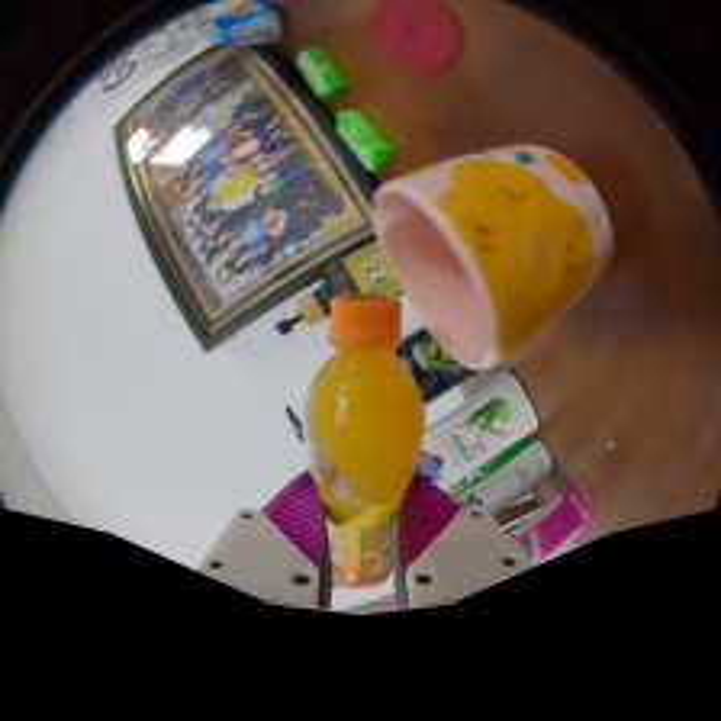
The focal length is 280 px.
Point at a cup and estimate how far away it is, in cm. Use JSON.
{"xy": [500, 252], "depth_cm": 7.5}
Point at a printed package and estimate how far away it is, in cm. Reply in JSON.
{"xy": [490, 426], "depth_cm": 27.3}
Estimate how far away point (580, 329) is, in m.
0.148
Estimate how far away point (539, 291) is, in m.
0.082
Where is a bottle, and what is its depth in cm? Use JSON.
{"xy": [362, 436], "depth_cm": 8.8}
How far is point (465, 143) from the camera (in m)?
0.144
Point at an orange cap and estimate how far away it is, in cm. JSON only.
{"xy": [368, 320], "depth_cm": 8.8}
